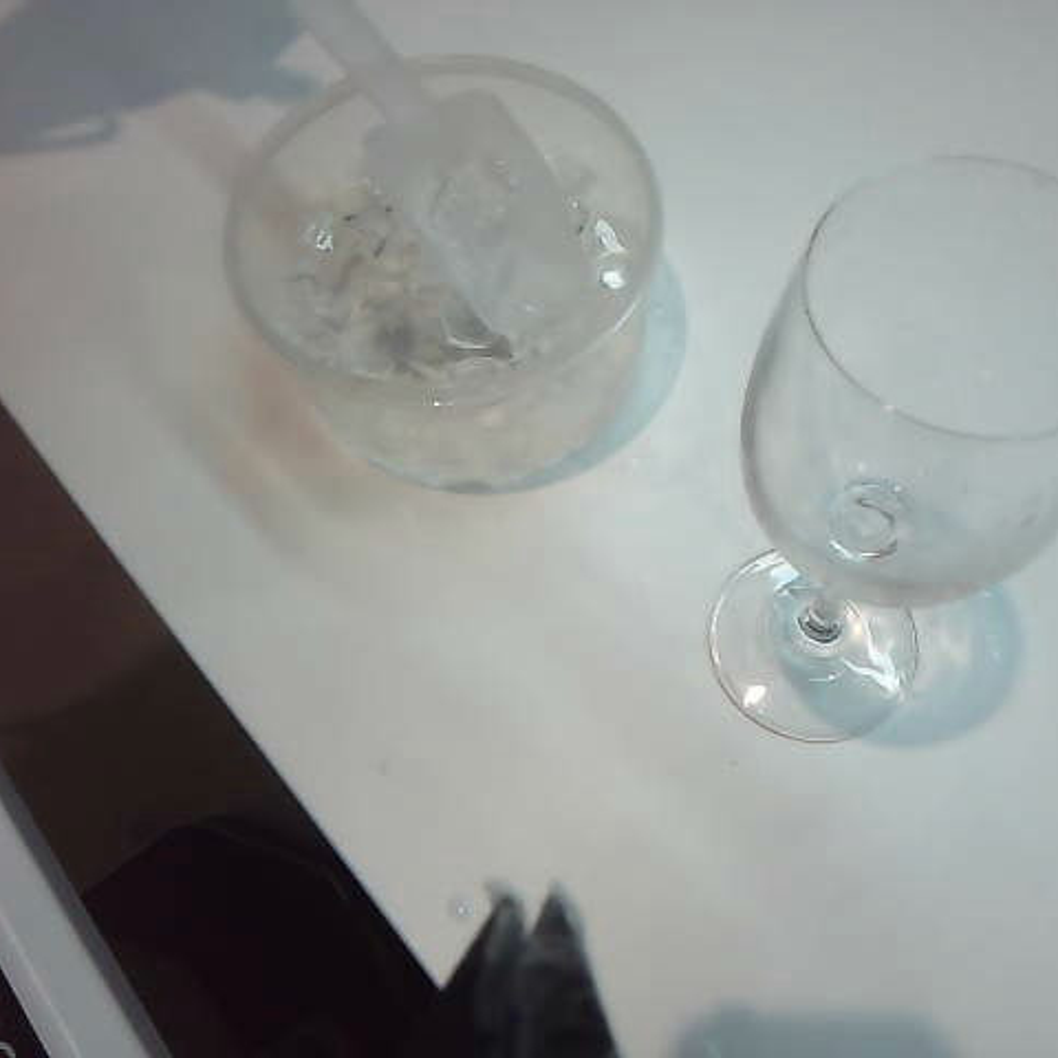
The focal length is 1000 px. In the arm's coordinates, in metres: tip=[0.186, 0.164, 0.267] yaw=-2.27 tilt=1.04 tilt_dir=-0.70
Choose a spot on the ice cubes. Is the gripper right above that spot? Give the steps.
Ice cubes: at (351, 278)
Going straight down, the gripper lands at: (597, 1017)
Gap right in the picture ≈ -0.109 m
Gap up in the picture ≈ 0.266 m
Picture right, in the arm's axes = (cos(yaw), sin(yaw)) = (cos(-2.27), sin(-2.27)) = (-0.644, -0.765)
Picture up, in the arm's axes = (-sin(yaw), cos(yaw)) = (0.765, -0.644)
Move = gap right * picture right + gap up * picture up = -0.109 * (-0.644, -0.765) + 0.266 * (0.765, -0.644) = (0.274, -0.088) m
Target = tip + move = (0.186, 0.164) + (0.274, -0.088) = (0.460, 0.076) m
Length of the move = sqrt(0.274^2 + (-0.088)^2) = 0.288 m
Lined up (within 0.02 m)? 0.288 >= 0.02, so no
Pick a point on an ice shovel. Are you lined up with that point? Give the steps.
Ice shovel: at (474, 199)
Going straight down, the gripper lands at: (597, 1017)
Gap right in the picture ≈ -0.057 m
Gap up in the picture ≈ 0.282 m
Picture right, in the arm's axes = (cos(yaw), sin(yaw)) = (cos(-2.27), sin(-2.27)) = (-0.644, -0.765)
Picture up, in the arm's axes = (-sin(yaw), cos(yaw)) = (0.765, -0.644)
Move = gap right * picture right + gap up * picture up = -0.057 * (-0.644, -0.765) + 0.282 * (0.765, -0.644) = (0.252, -0.138) m
Target = tip + move = (0.186, 0.164) + (0.252, -0.138) = (0.438, 0.026) m
Length of the move = sqrt(0.252^2 + (-0.138)^2) = 0.287 m
Lined up (within 0.02 m)? 0.287 >= 0.02, so no
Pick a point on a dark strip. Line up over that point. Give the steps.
Dark strip: at (109, 728)
Going straight down, the gripper lands at: (597, 1017)
Gap right in the picture ≈ -0.199 m
Gap up in the picture ≈ 0.099 m
Picture right, in the arm's axes = (cos(yaw), sin(yaw)) = (cos(-2.27), sin(-2.27)) = (-0.644, -0.765)
Picture up, in the arm's axes = (-sin(yaw), cos(yaw)) = (0.765, -0.644)
Move = gap right * picture right + gap up * picture up = -0.199 * (-0.644, -0.765) + 0.099 * (0.765, -0.644) = (0.204, 0.088) m
Target = tip + move = (0.186, 0.164) + (0.204, 0.088) = (0.390, 0.252) m
Length of the move = sqrt(0.204^2 + 0.088^2) = 0.222 m
Already lined up (within 0.02 m)? 0.222 >= 0.02, so no
